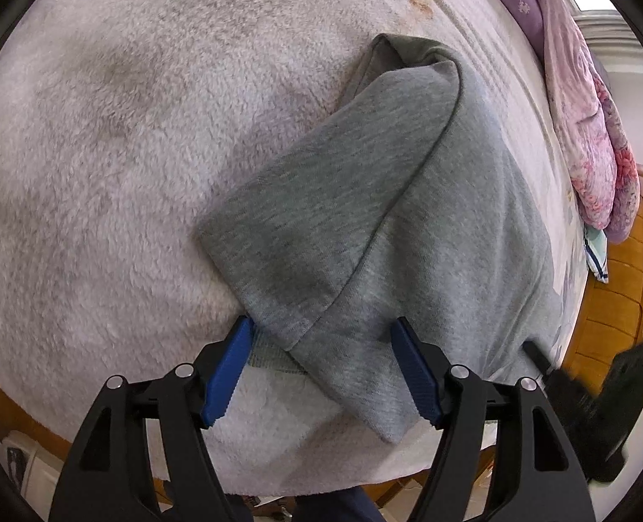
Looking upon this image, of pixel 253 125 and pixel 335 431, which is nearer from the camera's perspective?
pixel 253 125

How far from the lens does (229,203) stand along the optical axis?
10.3 cm

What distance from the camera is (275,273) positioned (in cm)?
11.0

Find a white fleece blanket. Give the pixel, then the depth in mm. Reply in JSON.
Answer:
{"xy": [113, 174], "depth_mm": 82}

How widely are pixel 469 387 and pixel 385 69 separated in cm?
17.4

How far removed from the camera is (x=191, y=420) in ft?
0.169

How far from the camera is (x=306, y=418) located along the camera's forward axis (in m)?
0.153

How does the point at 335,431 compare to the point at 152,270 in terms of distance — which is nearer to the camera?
the point at 152,270

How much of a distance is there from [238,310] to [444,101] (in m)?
0.146

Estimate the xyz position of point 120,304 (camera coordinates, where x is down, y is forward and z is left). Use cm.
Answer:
(2.2, 9.4, 9.8)

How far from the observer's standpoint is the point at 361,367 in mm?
125

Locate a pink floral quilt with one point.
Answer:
(592,153)

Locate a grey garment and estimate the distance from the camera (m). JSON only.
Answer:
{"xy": [405, 195], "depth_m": 0.109}

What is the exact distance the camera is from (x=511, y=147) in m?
0.213

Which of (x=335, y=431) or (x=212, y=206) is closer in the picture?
(x=212, y=206)

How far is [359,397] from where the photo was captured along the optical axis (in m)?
0.127

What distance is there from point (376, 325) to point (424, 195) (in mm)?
67

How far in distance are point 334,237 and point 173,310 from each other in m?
0.084

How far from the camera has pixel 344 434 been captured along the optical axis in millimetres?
171

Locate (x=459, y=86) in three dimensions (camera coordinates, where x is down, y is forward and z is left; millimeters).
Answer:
(-91, 94, -72)
